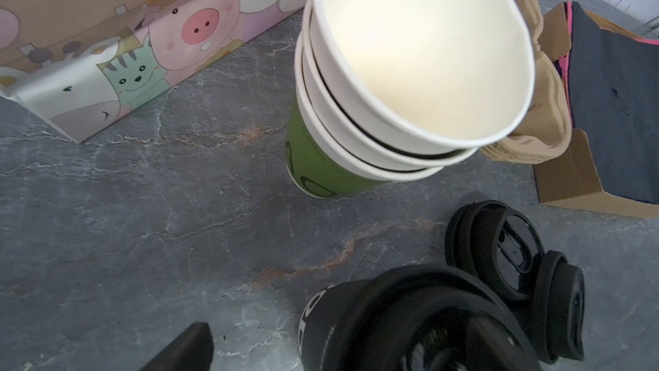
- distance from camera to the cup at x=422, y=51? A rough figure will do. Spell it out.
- One hundred twenty-five millimetres.
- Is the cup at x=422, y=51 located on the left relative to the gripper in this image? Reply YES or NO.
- NO.
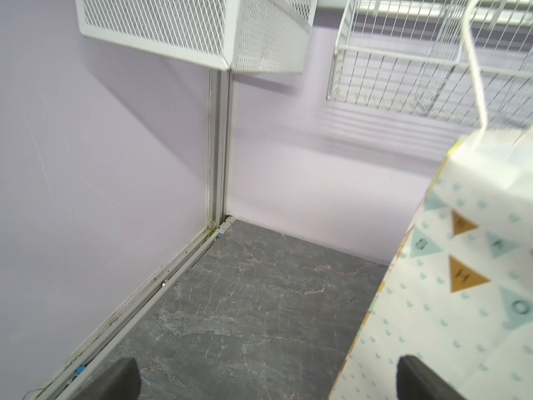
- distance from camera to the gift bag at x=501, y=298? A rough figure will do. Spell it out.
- One hundred eleven millimetres.
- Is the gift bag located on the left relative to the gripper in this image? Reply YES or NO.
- NO.
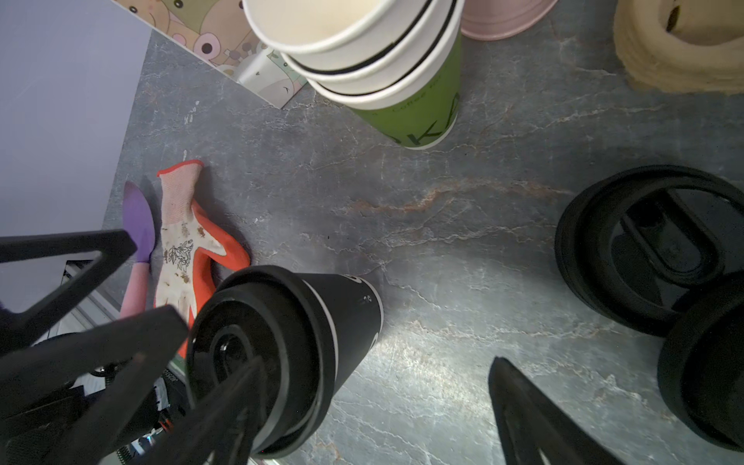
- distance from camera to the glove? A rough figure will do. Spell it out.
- Two hundred ninety-one millimetres.
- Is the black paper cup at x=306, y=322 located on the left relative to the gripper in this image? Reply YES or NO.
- YES.
